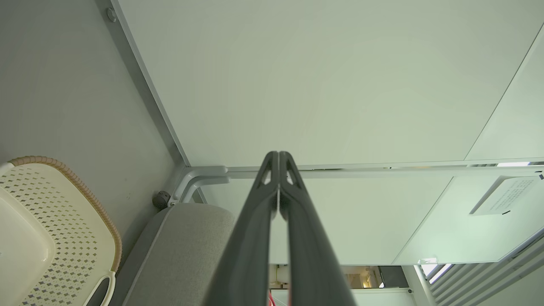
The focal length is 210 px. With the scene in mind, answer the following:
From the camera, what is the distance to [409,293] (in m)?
3.302

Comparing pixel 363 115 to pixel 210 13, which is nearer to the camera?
pixel 210 13

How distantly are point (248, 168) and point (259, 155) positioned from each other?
0.289 feet

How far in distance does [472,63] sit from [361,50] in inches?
12.25

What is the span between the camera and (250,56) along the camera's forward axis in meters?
0.574

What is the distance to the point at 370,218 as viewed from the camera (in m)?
1.030

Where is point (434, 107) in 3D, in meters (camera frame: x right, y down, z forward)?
(0.505, -0.126, 0.632)

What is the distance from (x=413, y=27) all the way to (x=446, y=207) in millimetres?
853

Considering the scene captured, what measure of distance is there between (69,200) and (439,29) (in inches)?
33.98

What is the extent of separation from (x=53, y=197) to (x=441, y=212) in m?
1.346

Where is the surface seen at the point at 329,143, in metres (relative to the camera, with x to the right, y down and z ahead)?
(0.208, -0.017, 0.756)

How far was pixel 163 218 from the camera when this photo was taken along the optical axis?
2.064ft

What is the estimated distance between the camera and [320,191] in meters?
0.919

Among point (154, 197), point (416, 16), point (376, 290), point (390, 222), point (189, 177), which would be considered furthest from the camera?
point (376, 290)

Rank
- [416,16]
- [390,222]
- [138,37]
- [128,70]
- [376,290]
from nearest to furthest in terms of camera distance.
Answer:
[416,16]
[138,37]
[128,70]
[390,222]
[376,290]

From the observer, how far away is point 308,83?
0.617 m

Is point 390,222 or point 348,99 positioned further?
point 390,222

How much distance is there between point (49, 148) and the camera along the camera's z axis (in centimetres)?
40.1

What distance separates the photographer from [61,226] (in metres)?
0.373

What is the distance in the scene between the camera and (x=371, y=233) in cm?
111.8

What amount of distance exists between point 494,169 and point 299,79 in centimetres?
85.1

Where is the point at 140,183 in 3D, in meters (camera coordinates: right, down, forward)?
(-0.423, 0.116, 0.662)

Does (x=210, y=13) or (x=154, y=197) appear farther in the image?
(x=154, y=197)
